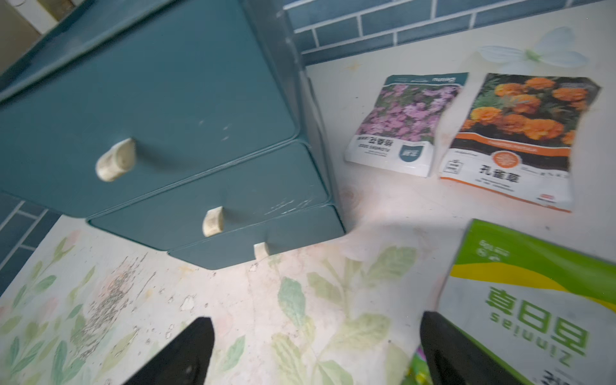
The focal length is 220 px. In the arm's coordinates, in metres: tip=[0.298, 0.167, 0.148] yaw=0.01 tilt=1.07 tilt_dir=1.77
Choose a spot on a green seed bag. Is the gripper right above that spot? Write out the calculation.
Green seed bag: pixel (533, 300)
Spot straight below the gripper: (359, 337)
Offset right in the image ≈ 0.145 m
Offset up in the image ≈ 0.024 m
Image right, in the arm's axes = (cos(yaw), sin(yaw)) = (cos(0.01), sin(0.01)) = (1.000, 0.010)
Image up, in the arm's axes = (-sin(yaw), cos(yaw)) = (-0.010, 1.000)
Move = offset right × image right + offset up × image up = 0.145 × (1.000, 0.010) + 0.024 × (-0.010, 1.000) = (0.145, 0.025) m
Target = tip + move = (0.298, 0.167) + (0.145, 0.025) = (0.443, 0.192) m
Length of the move = √(0.145² + 0.025²) = 0.147 m
Lined up (within 0.02 m)? 0.147 ≥ 0.02, so no
